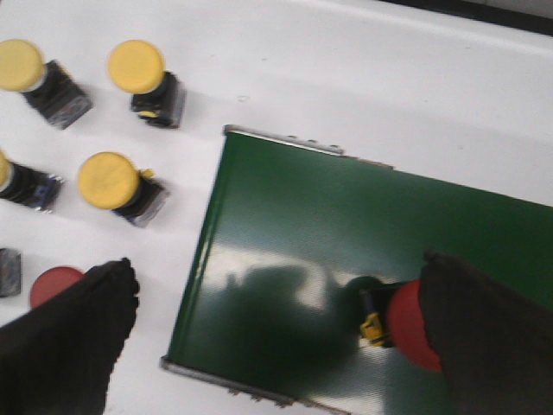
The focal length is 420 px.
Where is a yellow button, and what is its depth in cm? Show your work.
Pixel: (135, 64)
Edge pixels: (108, 67), (163, 67)
Apparent size = 163 - 108 = 55 px
Physical size ≈ 3.6 cm
Depth = focal length · physical size / apparent size = 420 · 3.6 / 55 = 27.5 cm
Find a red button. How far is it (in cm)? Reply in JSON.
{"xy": [58, 278], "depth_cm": 25.5}
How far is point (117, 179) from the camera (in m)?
0.267
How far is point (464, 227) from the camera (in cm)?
26.3
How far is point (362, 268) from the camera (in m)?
0.259
